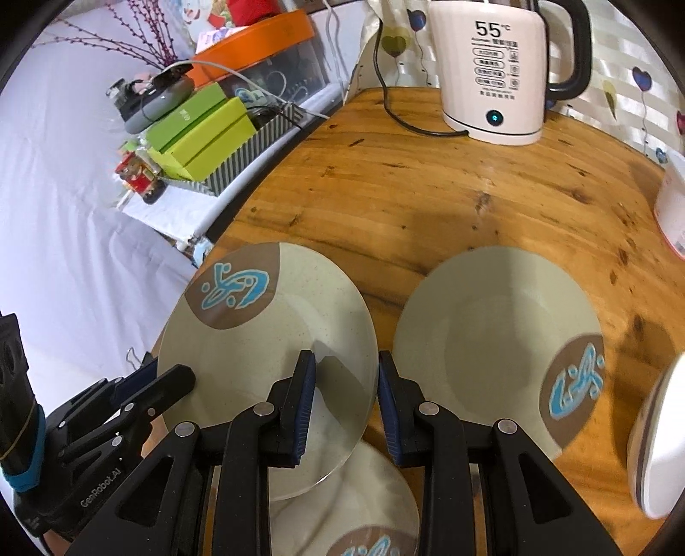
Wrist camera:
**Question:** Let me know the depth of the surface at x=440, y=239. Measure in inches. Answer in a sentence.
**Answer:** The distance from the camera to the surface at x=440, y=239 comes out to 7.9 in.

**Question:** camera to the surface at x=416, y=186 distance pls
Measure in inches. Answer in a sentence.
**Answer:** The camera is separated from the surface at x=416, y=186 by 9.3 in.

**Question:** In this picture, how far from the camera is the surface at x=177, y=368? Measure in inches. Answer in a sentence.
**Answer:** The surface at x=177, y=368 is at a depth of 5.2 in.

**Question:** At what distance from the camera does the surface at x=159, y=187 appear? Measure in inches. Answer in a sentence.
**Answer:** The scene depth at the surface at x=159, y=187 is 18.5 in.

